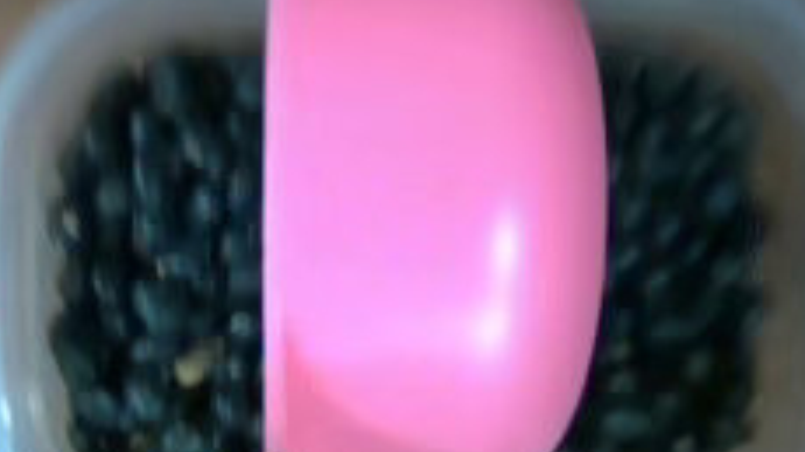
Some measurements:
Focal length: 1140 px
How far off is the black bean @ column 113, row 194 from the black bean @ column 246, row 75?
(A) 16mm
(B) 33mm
B
